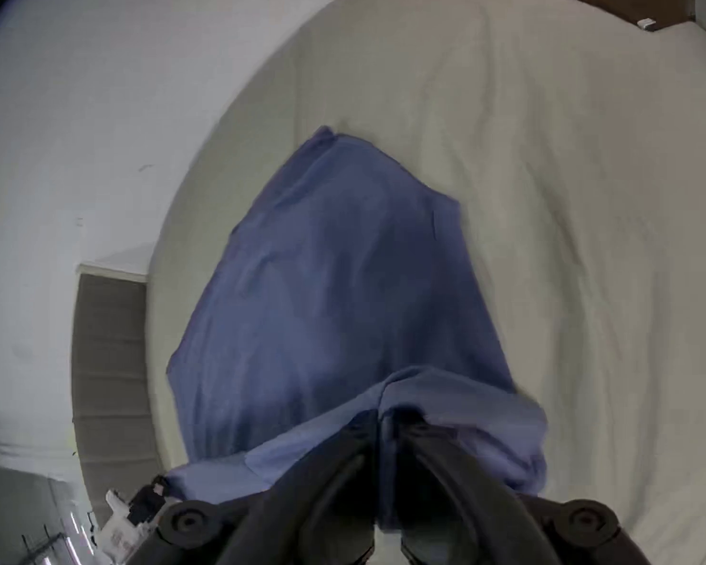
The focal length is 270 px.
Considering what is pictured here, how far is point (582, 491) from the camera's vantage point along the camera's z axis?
87mm

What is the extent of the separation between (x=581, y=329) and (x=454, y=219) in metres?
0.11

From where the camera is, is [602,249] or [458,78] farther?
[458,78]

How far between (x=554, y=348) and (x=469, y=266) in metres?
0.08

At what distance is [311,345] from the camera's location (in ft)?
0.78

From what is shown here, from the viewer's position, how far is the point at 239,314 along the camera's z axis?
0.34 metres

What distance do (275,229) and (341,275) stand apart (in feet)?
0.40

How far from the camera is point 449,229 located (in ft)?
0.59

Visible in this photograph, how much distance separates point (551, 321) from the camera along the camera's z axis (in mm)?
127

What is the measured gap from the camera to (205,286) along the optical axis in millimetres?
435

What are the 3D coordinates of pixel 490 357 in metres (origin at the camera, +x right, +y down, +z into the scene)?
(0.083, 0.045, 0.146)

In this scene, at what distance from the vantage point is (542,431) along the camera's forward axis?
113mm

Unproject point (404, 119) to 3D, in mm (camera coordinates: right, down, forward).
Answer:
(45, -157, 227)

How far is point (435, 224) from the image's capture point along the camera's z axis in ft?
0.61

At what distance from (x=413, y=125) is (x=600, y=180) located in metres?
0.16

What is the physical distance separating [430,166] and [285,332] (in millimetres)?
204

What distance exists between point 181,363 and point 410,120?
574mm

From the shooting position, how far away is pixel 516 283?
5.72 inches

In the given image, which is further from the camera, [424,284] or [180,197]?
[180,197]

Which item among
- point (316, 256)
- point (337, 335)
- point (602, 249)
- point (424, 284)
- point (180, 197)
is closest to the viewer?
point (602, 249)

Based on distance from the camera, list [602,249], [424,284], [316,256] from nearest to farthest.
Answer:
[602,249]
[424,284]
[316,256]

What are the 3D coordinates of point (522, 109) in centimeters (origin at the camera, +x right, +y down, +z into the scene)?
(12.7, -14.0, 15.6)

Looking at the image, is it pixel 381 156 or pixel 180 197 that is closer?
pixel 381 156
